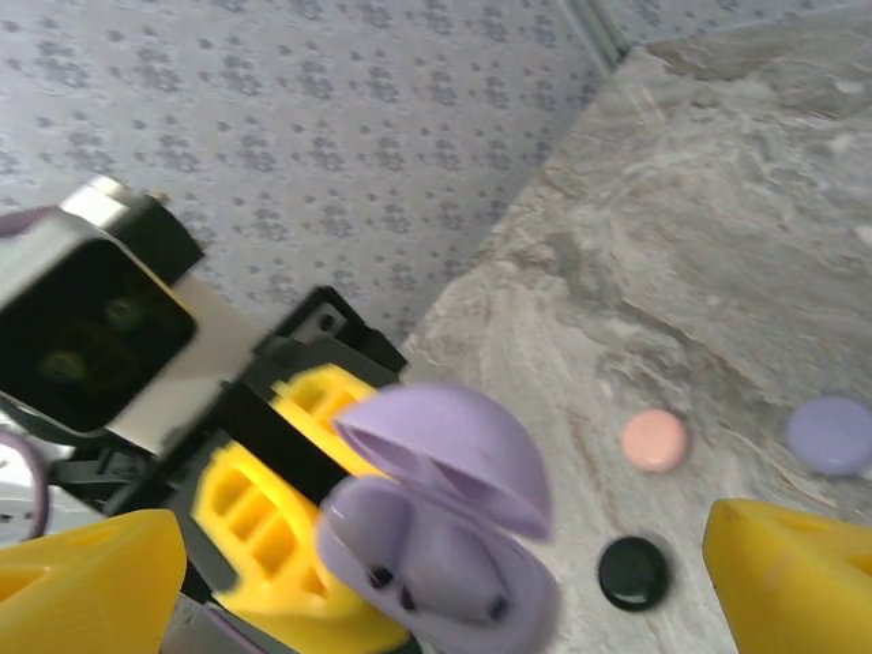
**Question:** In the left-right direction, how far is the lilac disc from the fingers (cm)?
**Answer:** right: 23.9 centimetres

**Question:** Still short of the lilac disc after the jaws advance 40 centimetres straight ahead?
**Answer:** nope

